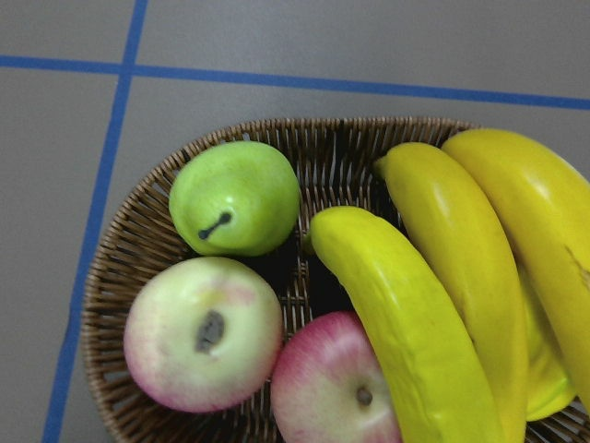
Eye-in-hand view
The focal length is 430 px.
Versus the wicker basket located at (330, 152), is the green apple located at (234, 196) further right or further left in the image?
Left
Robot gripper fingers open to 5.5 cm: is the green apple located at (234, 196) too wide to fit between them? True or false?
True
how far and which way, in camera directions (left/right, up/down, forward/back), is the wicker basket located at (330, 152) from the banana located at (417, 332)? Give it in cm.
Left: 2.6 cm, up: 9.2 cm, forward: 11.5 cm
On screen, is the green apple located at (234, 196) positioned down or up compared with the banana located at (417, 332)?
Up
